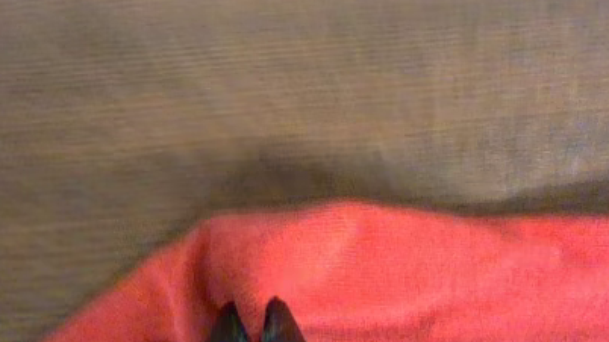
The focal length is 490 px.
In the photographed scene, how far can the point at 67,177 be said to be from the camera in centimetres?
12.2

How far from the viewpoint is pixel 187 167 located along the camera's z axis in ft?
0.406

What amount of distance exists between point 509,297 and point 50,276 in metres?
0.109

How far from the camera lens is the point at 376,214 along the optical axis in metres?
0.118

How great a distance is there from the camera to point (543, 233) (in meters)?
0.120

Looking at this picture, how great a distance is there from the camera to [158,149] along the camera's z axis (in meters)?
0.124

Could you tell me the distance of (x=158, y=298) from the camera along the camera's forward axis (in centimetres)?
11.5

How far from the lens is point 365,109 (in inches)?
5.07

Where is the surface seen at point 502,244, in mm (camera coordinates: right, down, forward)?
(45, 17, 116)

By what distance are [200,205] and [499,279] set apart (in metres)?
0.072

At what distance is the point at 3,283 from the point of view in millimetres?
117

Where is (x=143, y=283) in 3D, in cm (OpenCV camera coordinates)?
(-3.9, 2.7, 11.6)

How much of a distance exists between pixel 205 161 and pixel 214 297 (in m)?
0.034

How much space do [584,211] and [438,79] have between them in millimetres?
48

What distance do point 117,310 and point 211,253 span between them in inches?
1.03

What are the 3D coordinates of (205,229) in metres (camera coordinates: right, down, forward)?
(-0.025, 0.014, 0.121)

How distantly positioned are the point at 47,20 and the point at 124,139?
41mm

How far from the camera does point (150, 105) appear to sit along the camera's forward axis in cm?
12.5
